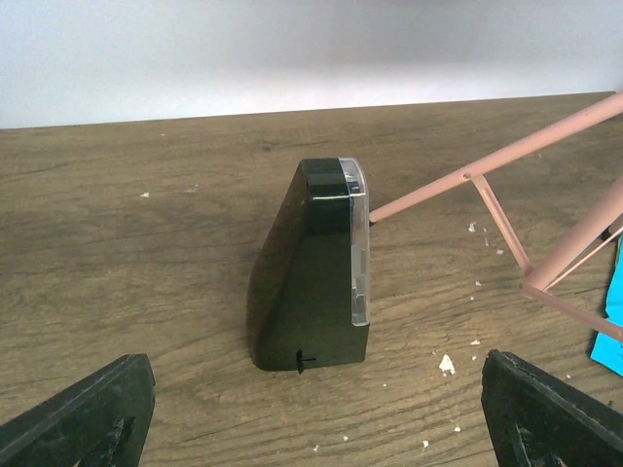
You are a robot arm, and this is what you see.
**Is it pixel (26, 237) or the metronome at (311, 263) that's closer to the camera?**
The metronome at (311, 263)

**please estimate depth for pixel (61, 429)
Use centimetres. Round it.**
6 cm

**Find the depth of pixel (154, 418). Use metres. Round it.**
0.32 m

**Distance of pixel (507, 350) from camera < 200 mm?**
No

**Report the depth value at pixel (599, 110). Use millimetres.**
255 mm

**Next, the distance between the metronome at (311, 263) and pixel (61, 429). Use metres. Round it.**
0.19 m

